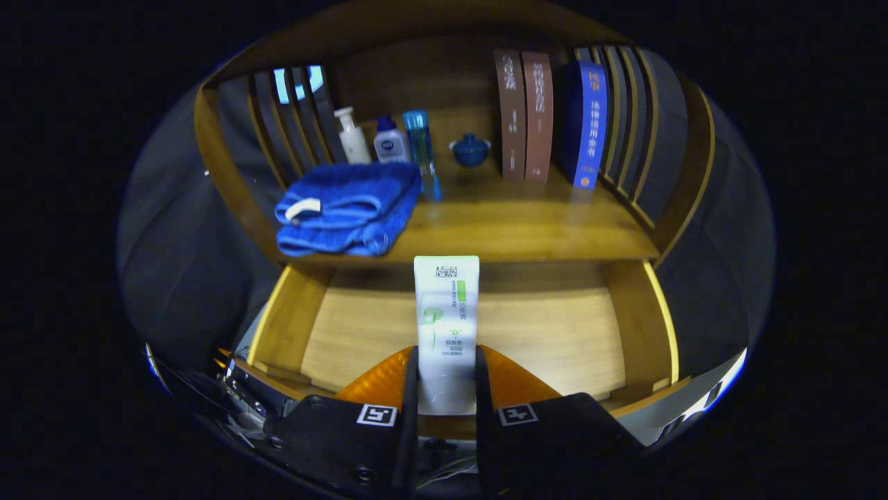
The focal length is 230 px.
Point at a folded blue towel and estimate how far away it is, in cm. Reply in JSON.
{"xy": [347, 208], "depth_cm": 24.1}
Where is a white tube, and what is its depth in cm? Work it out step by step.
Position in the image: (446, 326)
Edge pixels: (417, 335), (476, 335)
Span in the image = 476 - 417 = 59 px
Actual span: about 3.5 cm
Distance = focal length * actual span / span in the image = 230 * 3.5 / 59 = 13.6 cm
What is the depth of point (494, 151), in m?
0.43
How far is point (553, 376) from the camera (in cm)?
24.0
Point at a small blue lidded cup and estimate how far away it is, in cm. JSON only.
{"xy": [470, 149], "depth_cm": 34.2}
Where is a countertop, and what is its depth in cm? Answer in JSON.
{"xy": [513, 236], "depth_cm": 24.9}
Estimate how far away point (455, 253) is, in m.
0.24
